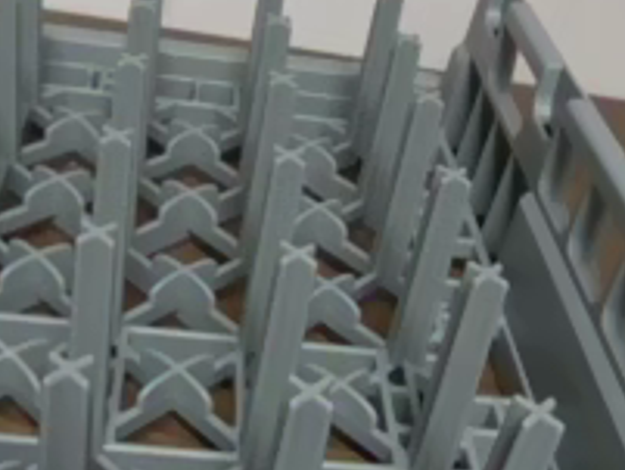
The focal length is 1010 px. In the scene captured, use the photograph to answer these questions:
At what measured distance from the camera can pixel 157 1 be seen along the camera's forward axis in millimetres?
478

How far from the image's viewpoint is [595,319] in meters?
0.32

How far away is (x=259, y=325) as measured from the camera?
1.143 feet

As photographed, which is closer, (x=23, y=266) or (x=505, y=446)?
(x=505, y=446)

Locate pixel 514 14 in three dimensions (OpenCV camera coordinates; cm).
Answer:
(8.5, -9.3, 42.8)

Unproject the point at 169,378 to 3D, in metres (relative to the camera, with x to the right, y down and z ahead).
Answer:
(-0.046, 0.046, 0.326)

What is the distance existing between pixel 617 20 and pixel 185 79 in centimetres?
27.7

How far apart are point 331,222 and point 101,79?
0.15 meters

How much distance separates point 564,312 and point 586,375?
0.098 feet

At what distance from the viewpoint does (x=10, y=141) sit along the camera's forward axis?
0.42 meters

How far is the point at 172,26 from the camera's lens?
0.61m

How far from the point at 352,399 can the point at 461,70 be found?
196 mm

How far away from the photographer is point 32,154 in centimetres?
43.5

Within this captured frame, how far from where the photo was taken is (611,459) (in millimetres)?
293

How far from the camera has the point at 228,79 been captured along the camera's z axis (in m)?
0.50

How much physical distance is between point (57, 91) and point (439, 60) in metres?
0.25

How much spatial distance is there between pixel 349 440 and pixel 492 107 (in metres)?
0.16

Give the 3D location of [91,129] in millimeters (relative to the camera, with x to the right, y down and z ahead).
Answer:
(-99, -47, 449)

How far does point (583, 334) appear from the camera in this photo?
323 mm
